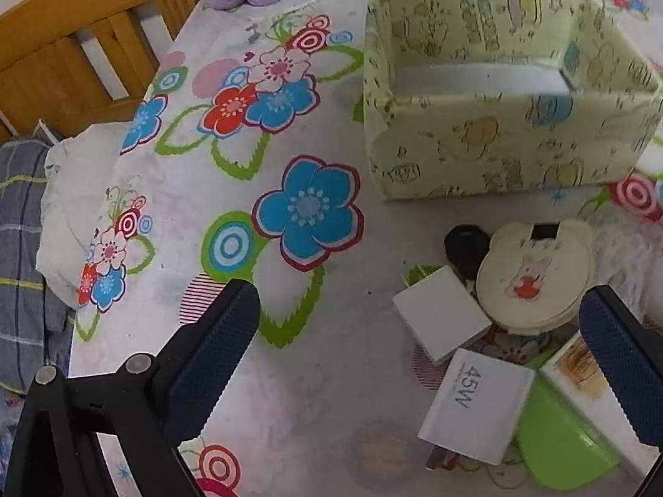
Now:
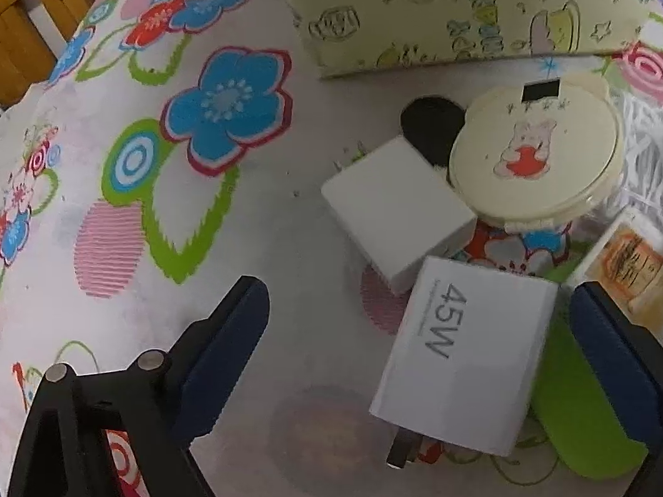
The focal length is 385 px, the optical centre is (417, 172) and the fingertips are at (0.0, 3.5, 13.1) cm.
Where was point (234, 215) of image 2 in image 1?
[322, 303]
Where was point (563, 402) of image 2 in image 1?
[535, 438]
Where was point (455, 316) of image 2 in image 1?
[473, 384]
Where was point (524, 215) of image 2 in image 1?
[521, 325]
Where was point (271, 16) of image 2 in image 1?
[339, 129]
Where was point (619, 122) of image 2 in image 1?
[593, 264]
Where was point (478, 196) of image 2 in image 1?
[493, 308]
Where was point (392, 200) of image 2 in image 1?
[439, 311]
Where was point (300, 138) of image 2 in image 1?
[370, 249]
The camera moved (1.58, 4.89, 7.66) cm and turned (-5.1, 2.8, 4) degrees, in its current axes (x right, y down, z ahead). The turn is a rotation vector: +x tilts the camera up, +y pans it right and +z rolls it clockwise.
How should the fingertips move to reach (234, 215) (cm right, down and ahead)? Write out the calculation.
Same point in image 1: (322, 303)
Lens distortion: too large to triangulate
Depth by eye ~ 16.0 cm
Right of the camera ~ -8.3 cm
Down from the camera ~ 1.9 cm
From the fingertips = (right, down, depth) - fingertips = (-8.3, 1.9, 16.0) - (0.0, 3.5, 13.1) = (-8.3, -1.6, 2.9) cm
Between the fingers? no
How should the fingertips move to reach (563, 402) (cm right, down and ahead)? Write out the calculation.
Same point in image 1: (535, 438)
Lens distortion: too large to triangulate
Depth by eye ~ 11.1 cm
Right of the camera ~ 5.1 cm
Down from the camera ~ 8.1 cm
From the fingertips = (right, down, depth) - fingertips = (5.1, 8.1, 11.1) - (0.0, 3.5, 13.1) = (5.1, 4.6, -2.0) cm
Between the fingers? no
